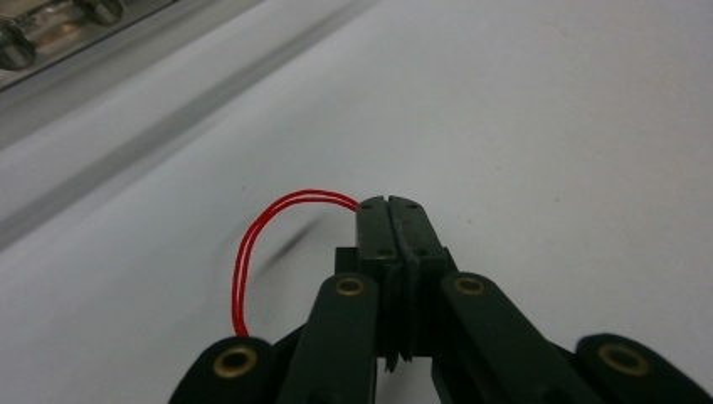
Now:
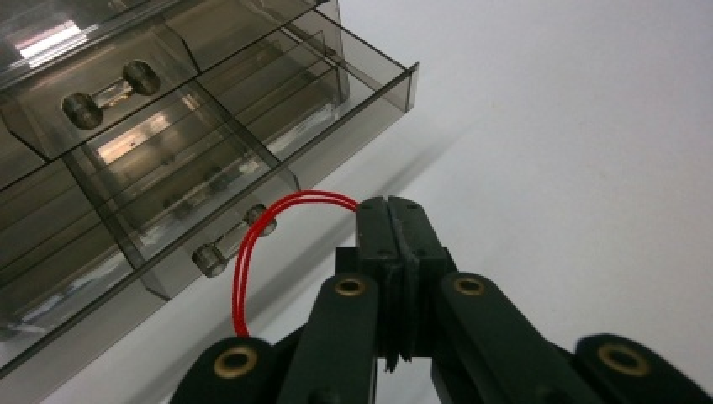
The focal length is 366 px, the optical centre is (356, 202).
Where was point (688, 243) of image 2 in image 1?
[651, 105]
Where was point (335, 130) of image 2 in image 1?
out of view
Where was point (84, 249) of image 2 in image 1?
out of view
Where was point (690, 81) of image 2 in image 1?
out of view
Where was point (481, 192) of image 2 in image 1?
[424, 44]
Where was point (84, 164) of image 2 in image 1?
out of view
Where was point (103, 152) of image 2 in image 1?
out of view
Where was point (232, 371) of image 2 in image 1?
on the gripper
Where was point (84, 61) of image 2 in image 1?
out of view
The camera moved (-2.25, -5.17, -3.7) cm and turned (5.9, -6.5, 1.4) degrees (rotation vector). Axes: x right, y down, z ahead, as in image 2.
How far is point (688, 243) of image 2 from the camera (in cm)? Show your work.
In image 1: (651, 105)
Lens distortion: small
Corrected for the turn = (651, 105) rotated by (-5.9, 6.5, -1.4) degrees = (716, 128)
Shift in y = 128 - 243 = -115 px
Pixels from centre = 128 - 202 = -74 px
Depth = (focal length × move down - pixels from centre × move ahead) / shift = (366 × (-5.17) - (-74) × (-3.7)) / (-115) = (-1892.22 - 273.8) / (-115) = -2166.02 / (-115) = 18.8 cm
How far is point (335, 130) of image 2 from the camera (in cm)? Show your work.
In image 1: out of view, so can't triangulate
Estimated depth ≈ 15.7 cm
